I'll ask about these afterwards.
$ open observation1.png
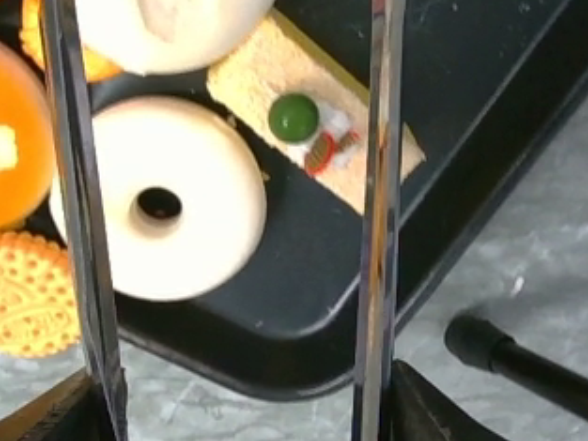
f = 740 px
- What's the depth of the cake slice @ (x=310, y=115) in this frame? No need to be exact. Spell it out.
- Twenty-one centimetres
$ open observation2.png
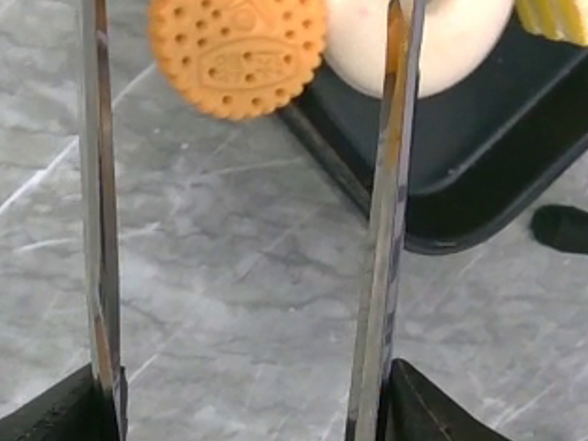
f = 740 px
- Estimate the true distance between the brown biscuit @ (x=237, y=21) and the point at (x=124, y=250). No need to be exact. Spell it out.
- Nine centimetres
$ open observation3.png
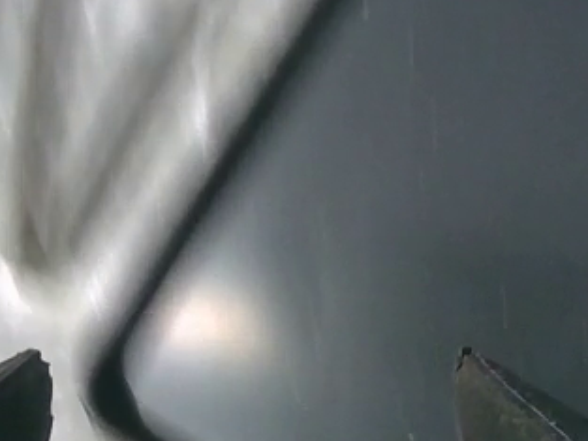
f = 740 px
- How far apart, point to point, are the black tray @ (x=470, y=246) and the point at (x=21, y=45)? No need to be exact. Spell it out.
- Twenty-seven centimetres
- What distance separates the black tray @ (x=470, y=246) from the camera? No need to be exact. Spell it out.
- Thirty-six centimetres
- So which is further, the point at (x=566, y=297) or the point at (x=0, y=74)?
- The point at (x=0, y=74)
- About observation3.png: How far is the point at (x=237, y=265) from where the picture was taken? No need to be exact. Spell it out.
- Thirty-seven centimetres
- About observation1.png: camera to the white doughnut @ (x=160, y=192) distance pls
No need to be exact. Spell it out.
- Twenty-five centimetres
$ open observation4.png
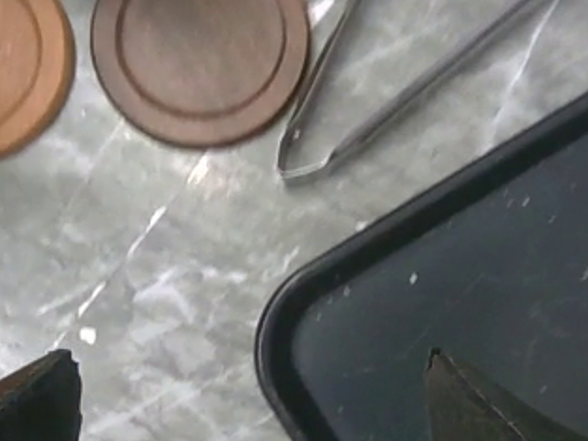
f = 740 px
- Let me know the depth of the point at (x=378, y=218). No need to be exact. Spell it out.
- Thirty-one centimetres
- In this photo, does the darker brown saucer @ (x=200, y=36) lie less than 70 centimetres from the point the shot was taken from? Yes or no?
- Yes
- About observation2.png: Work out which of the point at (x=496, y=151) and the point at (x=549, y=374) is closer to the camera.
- The point at (x=496, y=151)
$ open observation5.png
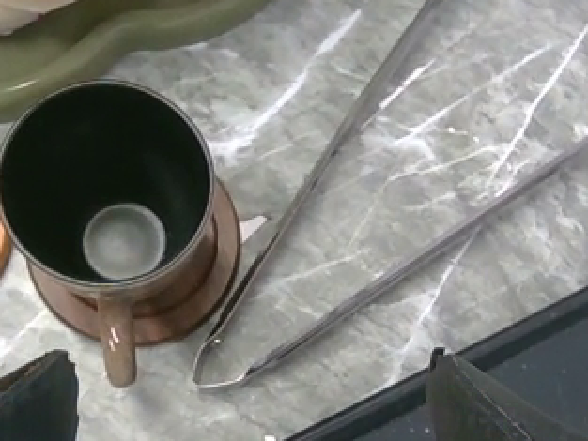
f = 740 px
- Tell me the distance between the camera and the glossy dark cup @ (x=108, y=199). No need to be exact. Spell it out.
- Thirty centimetres
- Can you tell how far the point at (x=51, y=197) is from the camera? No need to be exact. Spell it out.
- Twenty-seven centimetres
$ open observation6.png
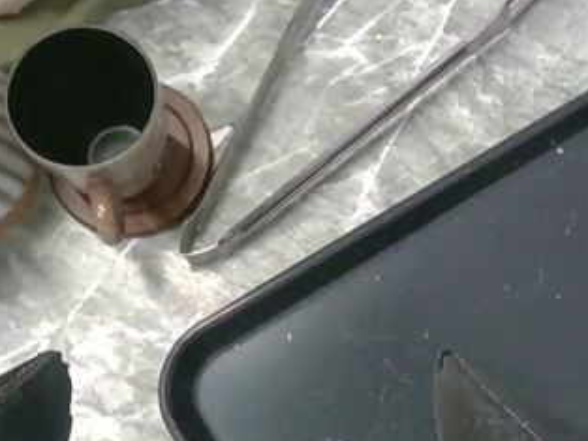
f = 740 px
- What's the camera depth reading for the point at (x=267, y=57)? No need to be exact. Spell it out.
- Forty-three centimetres
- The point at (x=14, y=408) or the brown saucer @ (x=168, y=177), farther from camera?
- The brown saucer @ (x=168, y=177)
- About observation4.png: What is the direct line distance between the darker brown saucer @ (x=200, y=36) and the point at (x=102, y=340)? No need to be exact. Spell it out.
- Thirteen centimetres
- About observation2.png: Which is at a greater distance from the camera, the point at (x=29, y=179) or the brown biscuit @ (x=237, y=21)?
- The point at (x=29, y=179)
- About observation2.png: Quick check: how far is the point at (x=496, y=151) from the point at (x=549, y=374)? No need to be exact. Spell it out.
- Thirteen centimetres
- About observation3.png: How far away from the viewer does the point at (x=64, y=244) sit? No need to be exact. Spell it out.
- Thirty-eight centimetres
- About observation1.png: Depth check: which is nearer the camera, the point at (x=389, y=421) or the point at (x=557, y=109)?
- The point at (x=389, y=421)
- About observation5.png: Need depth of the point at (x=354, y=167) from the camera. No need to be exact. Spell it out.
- Thirty-four centimetres
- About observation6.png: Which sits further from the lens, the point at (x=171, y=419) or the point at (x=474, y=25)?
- The point at (x=474, y=25)
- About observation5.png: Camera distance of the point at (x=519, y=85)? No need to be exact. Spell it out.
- Thirty-seven centimetres
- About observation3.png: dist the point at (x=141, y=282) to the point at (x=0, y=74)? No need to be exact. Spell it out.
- Fifteen centimetres
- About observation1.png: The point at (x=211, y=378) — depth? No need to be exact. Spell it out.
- Twenty-seven centimetres
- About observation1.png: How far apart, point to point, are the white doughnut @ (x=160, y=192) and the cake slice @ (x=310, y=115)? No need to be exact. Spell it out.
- Seven centimetres
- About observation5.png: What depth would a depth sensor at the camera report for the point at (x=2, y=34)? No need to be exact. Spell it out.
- Thirty-two centimetres
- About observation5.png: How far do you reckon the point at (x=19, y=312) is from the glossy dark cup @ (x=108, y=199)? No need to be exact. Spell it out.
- Six centimetres
